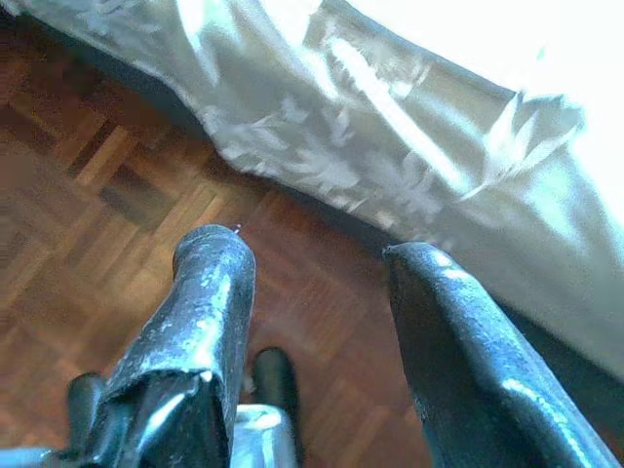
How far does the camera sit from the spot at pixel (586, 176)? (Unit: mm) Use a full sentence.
The spot at pixel (586, 176) is at a depth of 232 mm.
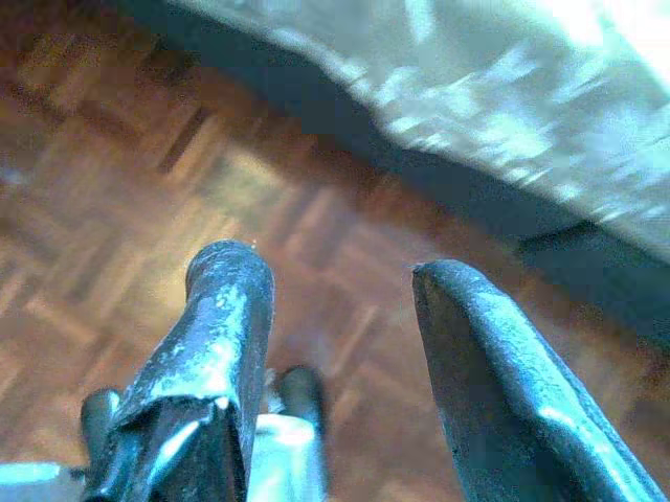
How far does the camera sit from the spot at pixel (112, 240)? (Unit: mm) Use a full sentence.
The spot at pixel (112, 240) is at a depth of 664 mm.
